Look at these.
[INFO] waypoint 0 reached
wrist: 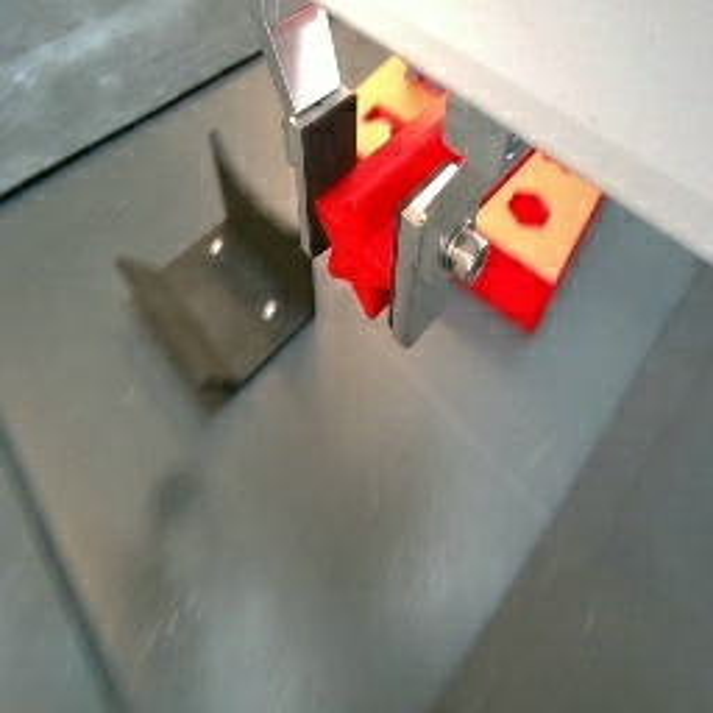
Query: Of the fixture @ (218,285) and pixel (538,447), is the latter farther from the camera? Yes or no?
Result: No.
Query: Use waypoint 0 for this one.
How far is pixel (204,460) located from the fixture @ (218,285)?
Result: 11.8 centimetres.
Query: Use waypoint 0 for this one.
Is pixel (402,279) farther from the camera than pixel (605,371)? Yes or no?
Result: No.
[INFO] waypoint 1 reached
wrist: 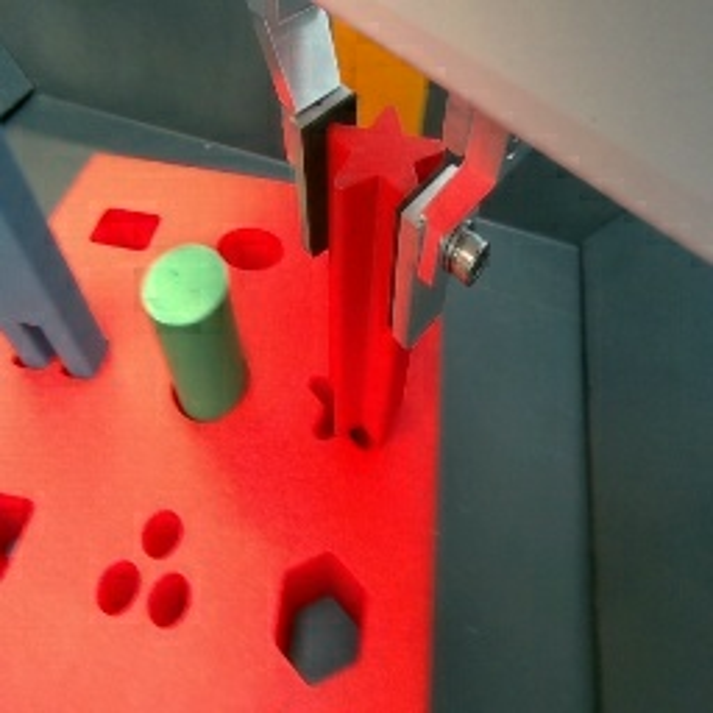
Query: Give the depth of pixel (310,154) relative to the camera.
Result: 13.2 centimetres.
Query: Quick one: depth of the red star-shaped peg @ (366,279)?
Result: 14.3 centimetres.
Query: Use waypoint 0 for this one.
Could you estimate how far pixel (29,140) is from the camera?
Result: 42.5 centimetres.
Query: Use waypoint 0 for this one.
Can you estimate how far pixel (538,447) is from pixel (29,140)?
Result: 51.2 centimetres.
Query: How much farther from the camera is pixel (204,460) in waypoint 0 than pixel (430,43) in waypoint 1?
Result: 23.6 centimetres.
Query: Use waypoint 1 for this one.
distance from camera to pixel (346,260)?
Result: 13.5 centimetres.
